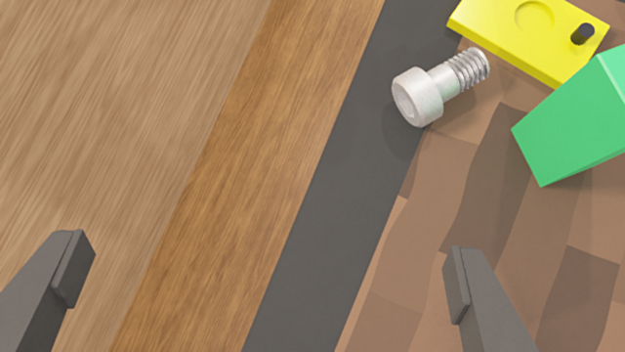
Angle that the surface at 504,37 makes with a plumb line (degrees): 90
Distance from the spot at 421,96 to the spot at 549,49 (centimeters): 9.0
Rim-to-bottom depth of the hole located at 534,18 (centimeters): 0.3
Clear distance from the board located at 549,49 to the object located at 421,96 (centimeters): 1.6
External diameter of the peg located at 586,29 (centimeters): 0.9
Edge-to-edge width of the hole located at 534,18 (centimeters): 2.4
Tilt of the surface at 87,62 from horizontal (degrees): 90
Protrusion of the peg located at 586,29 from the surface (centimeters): 1.0
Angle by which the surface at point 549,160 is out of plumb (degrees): 0
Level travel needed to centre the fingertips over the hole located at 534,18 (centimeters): 20.0
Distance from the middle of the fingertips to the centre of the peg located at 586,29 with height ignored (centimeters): 20.8
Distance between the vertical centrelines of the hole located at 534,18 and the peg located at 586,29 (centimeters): 2.7
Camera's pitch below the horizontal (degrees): 76
